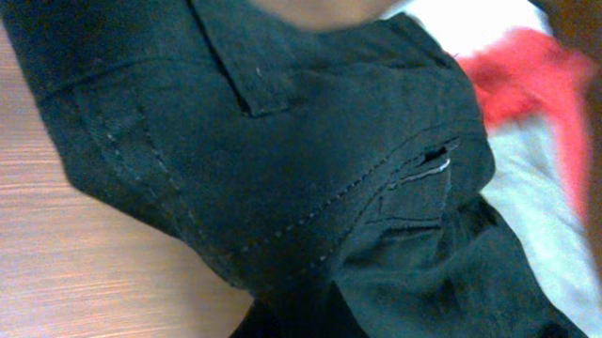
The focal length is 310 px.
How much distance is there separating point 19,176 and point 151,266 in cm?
12.0

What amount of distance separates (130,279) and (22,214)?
0.303 ft

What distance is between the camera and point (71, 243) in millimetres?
231

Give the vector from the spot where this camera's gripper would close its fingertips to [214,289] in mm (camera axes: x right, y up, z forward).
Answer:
(-68, -66, 155)

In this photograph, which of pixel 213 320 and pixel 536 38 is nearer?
pixel 213 320

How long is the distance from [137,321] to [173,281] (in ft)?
0.125

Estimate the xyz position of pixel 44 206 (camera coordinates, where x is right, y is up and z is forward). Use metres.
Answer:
(-0.193, -0.029, 0.230)

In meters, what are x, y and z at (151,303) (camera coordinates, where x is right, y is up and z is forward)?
(-0.115, -0.107, 0.238)

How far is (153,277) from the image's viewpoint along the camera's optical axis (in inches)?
9.47

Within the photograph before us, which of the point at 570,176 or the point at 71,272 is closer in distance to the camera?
the point at 71,272

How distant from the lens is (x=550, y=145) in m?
0.308

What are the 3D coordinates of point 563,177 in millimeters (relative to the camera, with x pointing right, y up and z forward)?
(272, -10, 310)

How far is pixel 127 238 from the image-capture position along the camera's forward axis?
240 mm

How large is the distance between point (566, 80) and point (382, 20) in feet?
0.636

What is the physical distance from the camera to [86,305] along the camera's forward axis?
0.227m

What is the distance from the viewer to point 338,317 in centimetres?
6.1

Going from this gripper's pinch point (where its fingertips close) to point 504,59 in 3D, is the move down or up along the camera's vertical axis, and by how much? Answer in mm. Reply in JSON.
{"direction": "up", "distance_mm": 146}

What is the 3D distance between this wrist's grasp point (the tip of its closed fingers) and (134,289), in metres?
0.200

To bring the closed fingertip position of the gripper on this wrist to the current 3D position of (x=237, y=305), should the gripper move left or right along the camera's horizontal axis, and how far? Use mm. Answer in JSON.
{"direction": "left", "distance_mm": 50}

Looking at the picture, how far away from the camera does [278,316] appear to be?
62 millimetres

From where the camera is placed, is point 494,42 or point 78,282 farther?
point 494,42

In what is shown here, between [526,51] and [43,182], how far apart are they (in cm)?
45.3

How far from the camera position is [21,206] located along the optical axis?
8.93 inches

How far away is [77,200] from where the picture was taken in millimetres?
235

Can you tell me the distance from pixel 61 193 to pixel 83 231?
3.4 centimetres
